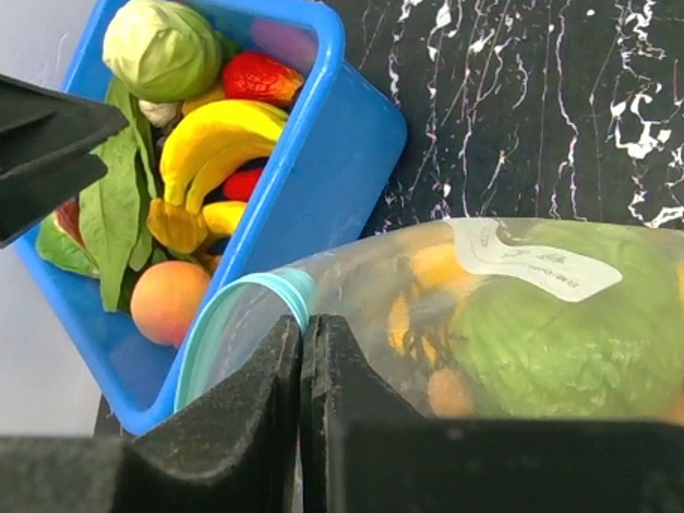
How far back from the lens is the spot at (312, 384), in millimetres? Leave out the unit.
110
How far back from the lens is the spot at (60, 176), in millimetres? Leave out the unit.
399
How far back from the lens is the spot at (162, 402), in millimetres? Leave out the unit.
418
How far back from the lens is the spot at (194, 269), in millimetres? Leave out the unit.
547
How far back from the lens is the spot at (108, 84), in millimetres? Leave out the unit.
662
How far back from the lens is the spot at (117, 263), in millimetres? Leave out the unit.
562
